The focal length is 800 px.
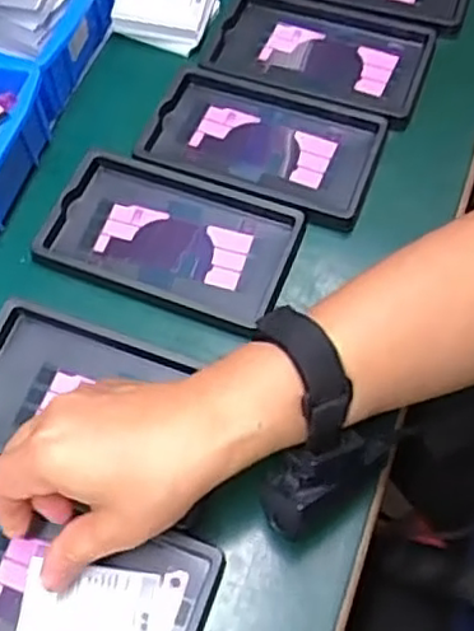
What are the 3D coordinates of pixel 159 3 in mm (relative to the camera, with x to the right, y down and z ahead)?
(-59, -239, 591)

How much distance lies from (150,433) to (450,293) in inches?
6.31

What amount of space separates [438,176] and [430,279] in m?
0.253

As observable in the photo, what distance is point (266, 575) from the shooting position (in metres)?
0.433

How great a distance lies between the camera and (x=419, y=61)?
0.582 m

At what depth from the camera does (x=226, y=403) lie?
0.375 meters

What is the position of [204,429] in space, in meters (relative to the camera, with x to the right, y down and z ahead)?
(-0.015, 0.052, 0.371)

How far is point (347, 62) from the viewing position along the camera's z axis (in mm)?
598

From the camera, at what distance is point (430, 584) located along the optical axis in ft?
1.719

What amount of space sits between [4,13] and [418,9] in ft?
1.017

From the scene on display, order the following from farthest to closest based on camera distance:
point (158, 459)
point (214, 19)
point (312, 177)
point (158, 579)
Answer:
point (214, 19), point (312, 177), point (158, 579), point (158, 459)

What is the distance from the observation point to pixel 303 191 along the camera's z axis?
534mm

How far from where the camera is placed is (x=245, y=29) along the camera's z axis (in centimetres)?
62.0

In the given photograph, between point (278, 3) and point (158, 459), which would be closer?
point (158, 459)

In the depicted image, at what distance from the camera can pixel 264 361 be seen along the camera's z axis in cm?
38.5

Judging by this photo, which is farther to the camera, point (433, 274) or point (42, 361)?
point (42, 361)

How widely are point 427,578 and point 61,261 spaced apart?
0.311 m

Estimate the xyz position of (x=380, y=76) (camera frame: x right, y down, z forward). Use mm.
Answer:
(107, -179, 586)

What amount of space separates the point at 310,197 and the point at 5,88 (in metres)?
0.213

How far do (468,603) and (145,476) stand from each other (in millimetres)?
234

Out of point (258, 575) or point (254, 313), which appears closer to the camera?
point (258, 575)

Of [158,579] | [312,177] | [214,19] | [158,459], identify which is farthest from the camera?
[214,19]

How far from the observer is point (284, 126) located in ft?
1.862
